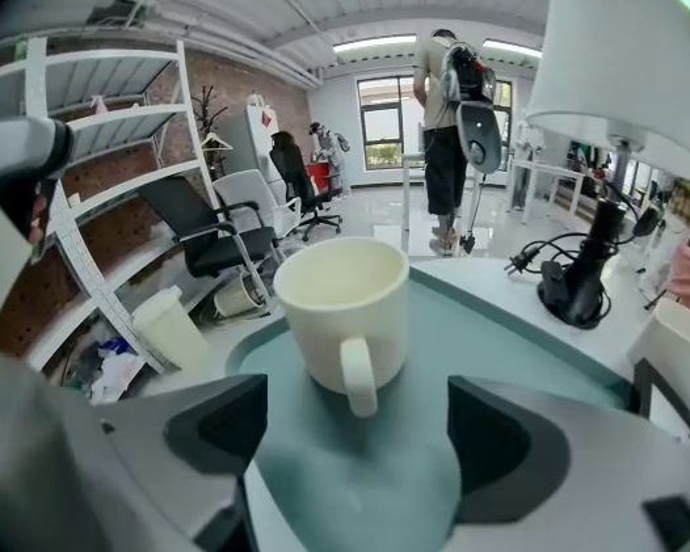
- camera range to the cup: 8.8 cm
